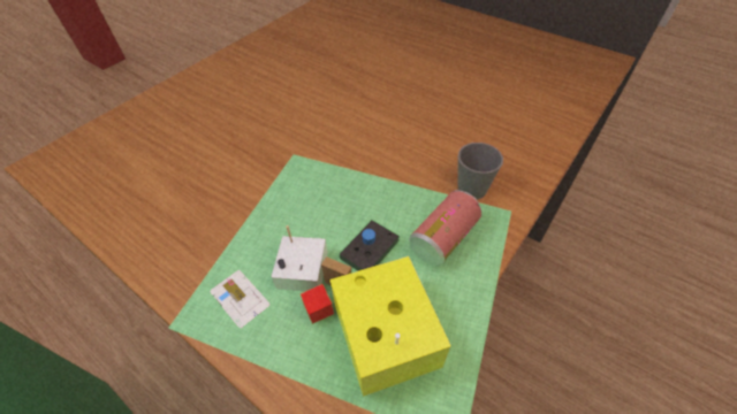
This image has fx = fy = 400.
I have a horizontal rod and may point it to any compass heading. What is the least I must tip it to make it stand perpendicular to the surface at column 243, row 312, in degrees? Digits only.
90
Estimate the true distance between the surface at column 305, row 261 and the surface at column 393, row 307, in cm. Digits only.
15.7
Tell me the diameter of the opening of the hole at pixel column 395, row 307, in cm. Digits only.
2.1
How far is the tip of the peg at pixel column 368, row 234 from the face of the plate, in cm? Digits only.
1.5
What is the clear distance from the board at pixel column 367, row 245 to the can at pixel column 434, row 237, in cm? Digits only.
2.4
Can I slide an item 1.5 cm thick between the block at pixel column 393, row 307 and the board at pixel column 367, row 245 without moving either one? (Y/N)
Y
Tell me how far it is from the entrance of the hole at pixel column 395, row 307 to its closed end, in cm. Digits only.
2.3
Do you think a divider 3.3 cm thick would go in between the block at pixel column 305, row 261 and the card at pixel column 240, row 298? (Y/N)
N
